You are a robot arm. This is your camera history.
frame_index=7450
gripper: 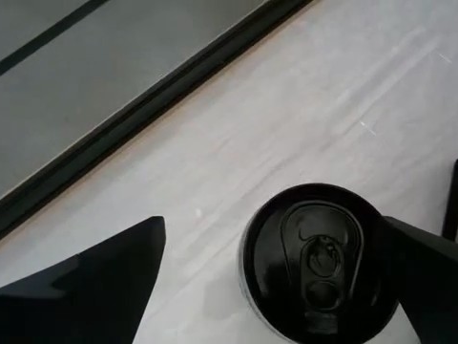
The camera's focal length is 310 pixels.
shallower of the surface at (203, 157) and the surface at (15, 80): The surface at (203, 157)
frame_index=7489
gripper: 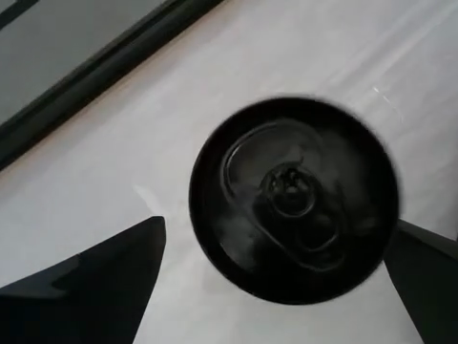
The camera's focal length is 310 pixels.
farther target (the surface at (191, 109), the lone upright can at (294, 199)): The surface at (191, 109)
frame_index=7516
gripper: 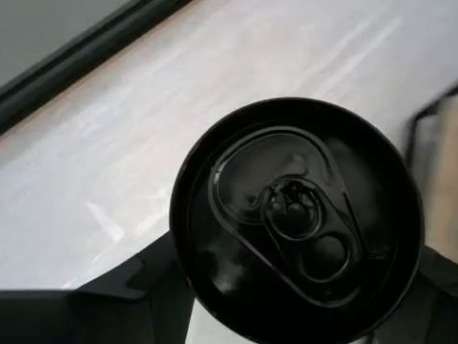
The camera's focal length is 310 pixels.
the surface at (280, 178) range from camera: 8 centimeters
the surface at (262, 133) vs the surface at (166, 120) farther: The surface at (166, 120)
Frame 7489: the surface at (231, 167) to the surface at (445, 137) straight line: 22 centimeters
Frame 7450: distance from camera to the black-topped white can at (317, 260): 10 centimeters
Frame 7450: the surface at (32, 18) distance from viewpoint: 152 centimeters
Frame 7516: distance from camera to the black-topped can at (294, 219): 8 centimeters
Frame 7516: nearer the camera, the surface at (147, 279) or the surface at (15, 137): The surface at (147, 279)
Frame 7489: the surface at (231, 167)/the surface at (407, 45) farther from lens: The surface at (407, 45)
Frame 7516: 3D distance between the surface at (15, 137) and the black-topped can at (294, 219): 27 centimeters
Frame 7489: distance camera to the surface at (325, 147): 8 centimeters
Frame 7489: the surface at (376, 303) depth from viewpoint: 21 centimeters
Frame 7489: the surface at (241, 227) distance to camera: 8 centimeters
